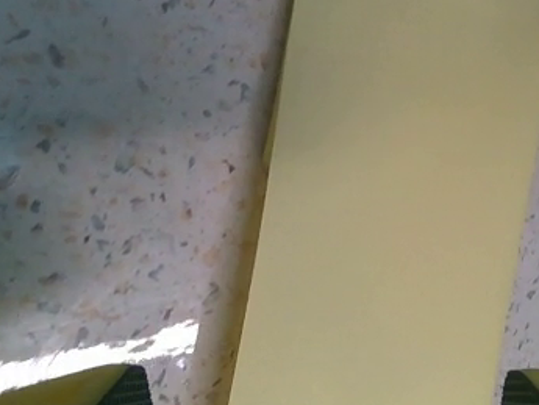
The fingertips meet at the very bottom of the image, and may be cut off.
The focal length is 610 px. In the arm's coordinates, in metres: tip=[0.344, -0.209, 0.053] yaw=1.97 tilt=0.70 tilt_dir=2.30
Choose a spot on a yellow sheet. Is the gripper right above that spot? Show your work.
Yellow sheet: pixel (419, 53)
Going straight down, the gripper lands at: (196, 295)
Error right in the image ≈ 0.062 m
Error up in the image ≈ 0.047 m
Image right, in the arm's axes = (cos(yaw), sin(yaw)) = (cos(1.97), sin(1.97)) = (-0.389, 0.921)
Image up, in the arm's axes = (-sin(yaw), cos(yaw)) = (-0.921, -0.389)
Move = error right × image right + error up × image up = 0.062 × (-0.389, 0.921) + 0.047 × (-0.921, -0.389) = (-0.067, 0.039) m
Target = tip + move = (0.344, -0.209) + (-0.067, 0.039) = (0.277, -0.170) m
Distance to move = √((-0.067)² + 0.039²) = 0.078 m
Lined up (within 0.02 m)? 0.078 ≥ 0.02, so no
